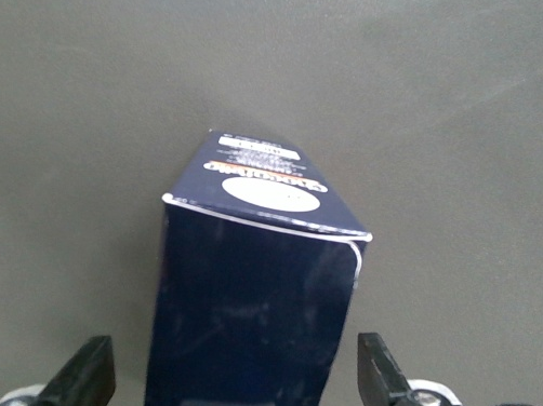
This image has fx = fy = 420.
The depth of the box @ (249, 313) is 3 inches.
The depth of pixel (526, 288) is 9 inches.
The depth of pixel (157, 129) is 8 inches.
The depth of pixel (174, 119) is 8 inches.
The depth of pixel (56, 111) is 7 inches.
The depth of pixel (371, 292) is 9 inches.
